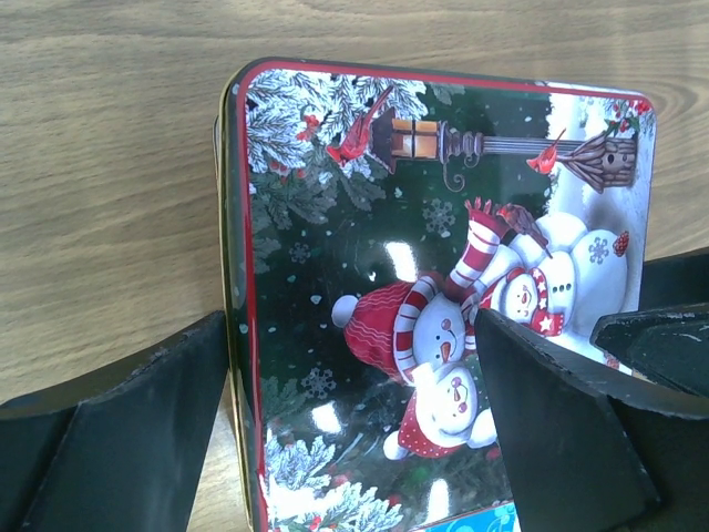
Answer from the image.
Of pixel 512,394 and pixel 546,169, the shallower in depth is pixel 512,394.
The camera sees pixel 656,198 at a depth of 11 inches.
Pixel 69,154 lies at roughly 6 inches from the camera.
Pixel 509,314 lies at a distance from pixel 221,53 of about 6 inches.
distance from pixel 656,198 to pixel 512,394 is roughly 9 inches
